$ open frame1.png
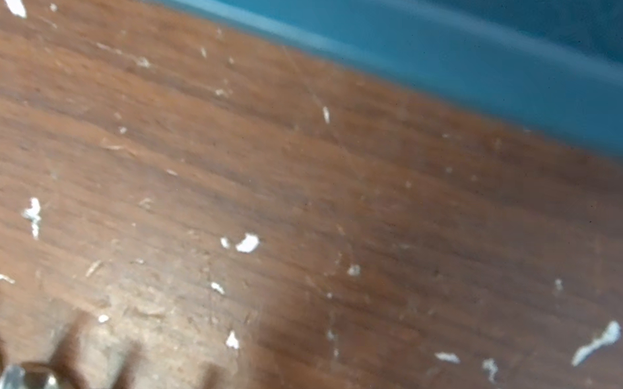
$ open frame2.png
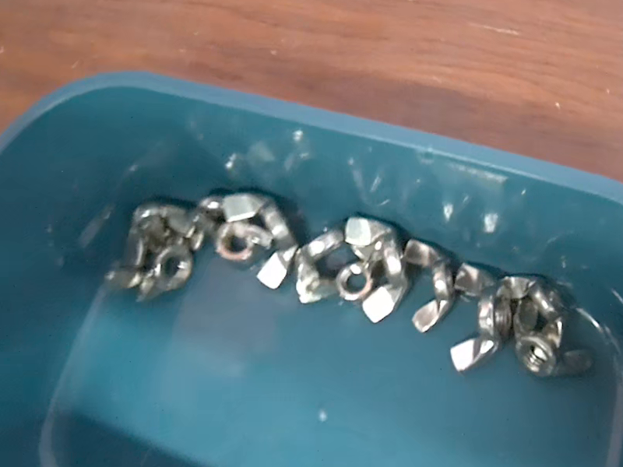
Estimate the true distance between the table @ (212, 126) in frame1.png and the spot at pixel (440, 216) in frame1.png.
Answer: 57 millimeters
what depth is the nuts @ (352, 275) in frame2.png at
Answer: 215 millimeters
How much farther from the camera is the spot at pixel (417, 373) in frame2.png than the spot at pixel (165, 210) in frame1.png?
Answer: 87 millimeters
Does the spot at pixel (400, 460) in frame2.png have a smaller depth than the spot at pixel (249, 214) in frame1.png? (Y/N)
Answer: N
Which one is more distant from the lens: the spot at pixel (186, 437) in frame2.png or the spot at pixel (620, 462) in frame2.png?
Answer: the spot at pixel (186, 437) in frame2.png
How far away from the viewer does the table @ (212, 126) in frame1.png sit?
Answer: 108 millimeters
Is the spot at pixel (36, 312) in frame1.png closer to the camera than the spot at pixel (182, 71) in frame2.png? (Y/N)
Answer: Y
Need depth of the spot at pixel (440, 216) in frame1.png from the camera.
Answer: 110 millimeters
